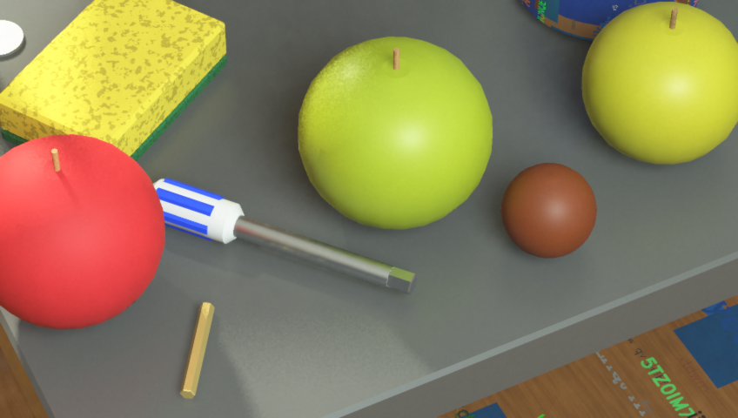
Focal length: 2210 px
> I want to know how far the screwdriver at column 232, row 224 is from the camera. Measure in centimeters. Round it.
About 92 centimeters
> Compute the depth of the sponge at column 116, row 75 in camera coordinates. Measure in centimeters. Round it.
About 96 centimeters
> How far from the sponge at column 116, row 75 is the spot at pixel column 113, row 16 in centimeters? Round it.
About 4 centimeters
> depth from camera for the ball at column 548, row 210
Measure in centimeters. Round it.
About 90 centimeters
> please estimate depth for the spot at pixel column 648, row 27
Measure in centimeters. Round it.
About 93 centimeters
> Give the 3D distance separating the screwdriver at column 232, row 224 and the ball at column 548, row 210. Measure in centimeters. Round it.
About 13 centimeters
